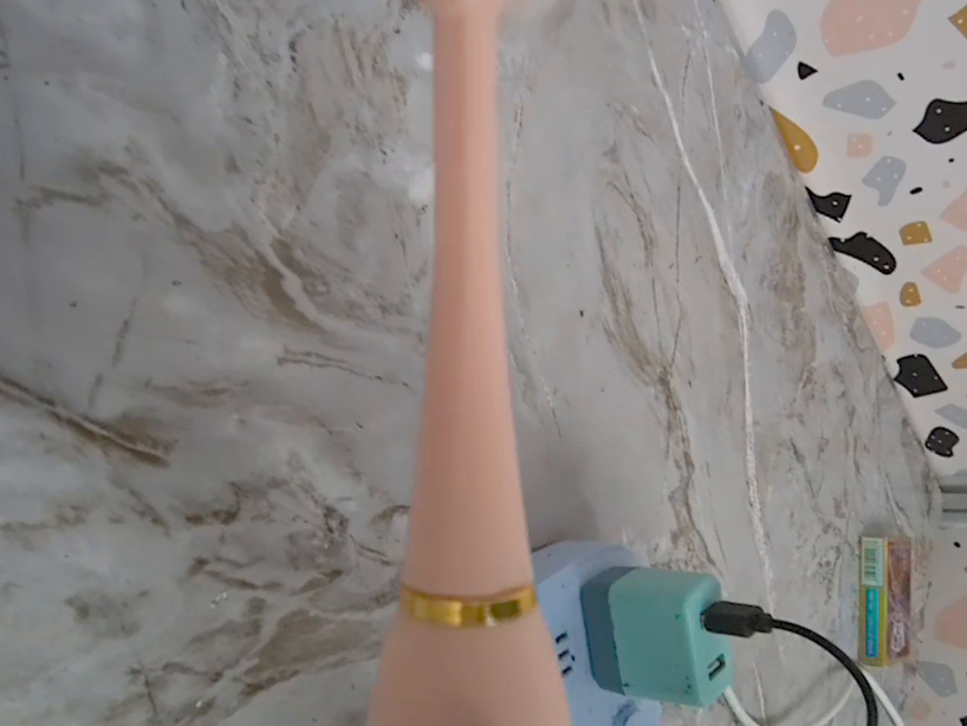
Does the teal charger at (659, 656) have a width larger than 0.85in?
Yes.
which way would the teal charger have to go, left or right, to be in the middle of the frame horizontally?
Left.
